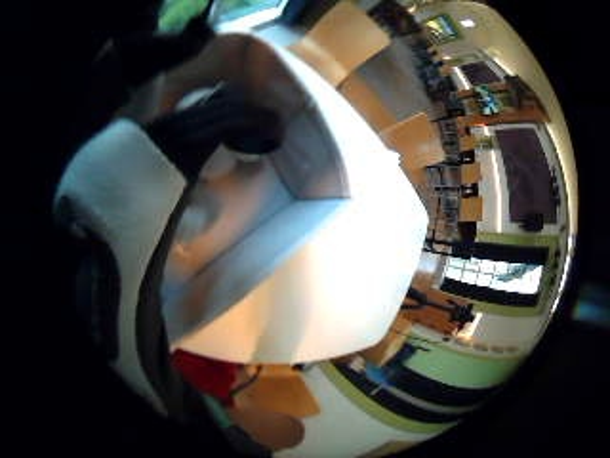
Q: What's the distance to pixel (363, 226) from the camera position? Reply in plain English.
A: The distance between the lens and pixel (363, 226) is 384 mm.
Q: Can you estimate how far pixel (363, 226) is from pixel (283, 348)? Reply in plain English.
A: The segment joining pixel (283, 348) and pixel (363, 226) has a length of 400 mm.
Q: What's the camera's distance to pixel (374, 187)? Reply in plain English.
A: The estimated depth of pixel (374, 187) from the camera is 402 mm.
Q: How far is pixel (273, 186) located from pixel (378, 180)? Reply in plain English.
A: The estimated distance from pixel (378, 180) to pixel (273, 186) is 318 mm.
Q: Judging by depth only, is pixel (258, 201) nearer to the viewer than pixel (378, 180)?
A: Yes
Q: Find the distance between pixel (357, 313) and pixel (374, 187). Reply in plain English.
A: The actual distance between pixel (357, 313) and pixel (374, 187) is close to 403 mm.
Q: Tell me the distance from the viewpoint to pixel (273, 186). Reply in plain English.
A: The distance between the lens and pixel (273, 186) is 275 mm.
